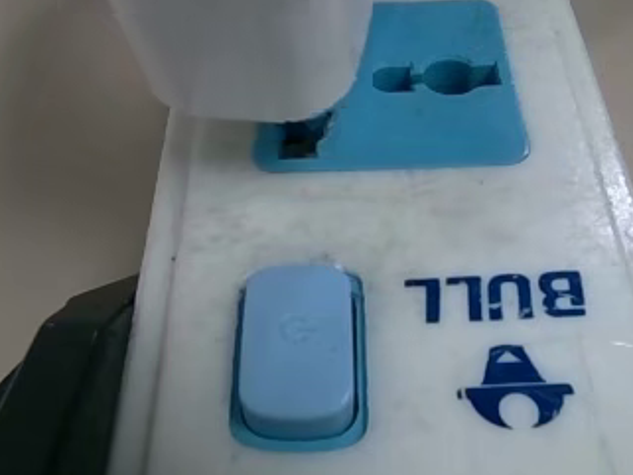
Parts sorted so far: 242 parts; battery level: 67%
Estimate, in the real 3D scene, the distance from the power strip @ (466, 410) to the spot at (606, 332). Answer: 1.6 cm
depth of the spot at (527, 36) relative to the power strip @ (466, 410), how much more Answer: 3.1 cm
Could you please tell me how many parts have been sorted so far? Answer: So far, 242 parts have been sorted.
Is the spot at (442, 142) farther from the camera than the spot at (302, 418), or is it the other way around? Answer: the spot at (442, 142)
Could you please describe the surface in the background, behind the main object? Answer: The background is a plain, blurry greyish-brown surface.
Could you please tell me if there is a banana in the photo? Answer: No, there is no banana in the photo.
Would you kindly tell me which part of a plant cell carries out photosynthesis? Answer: The chloroplast
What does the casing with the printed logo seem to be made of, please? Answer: It seems to be made of hard white plastic.
